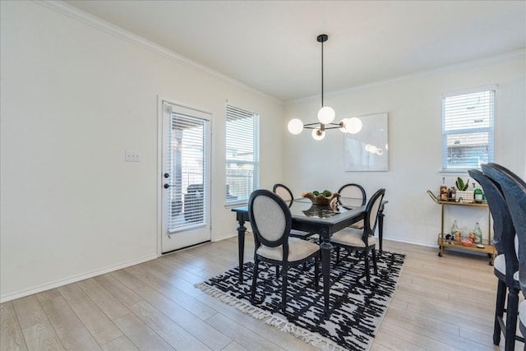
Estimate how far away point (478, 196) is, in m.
3.154
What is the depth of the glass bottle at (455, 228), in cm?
336.3
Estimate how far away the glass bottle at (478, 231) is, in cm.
315.8
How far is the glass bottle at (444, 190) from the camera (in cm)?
336.9
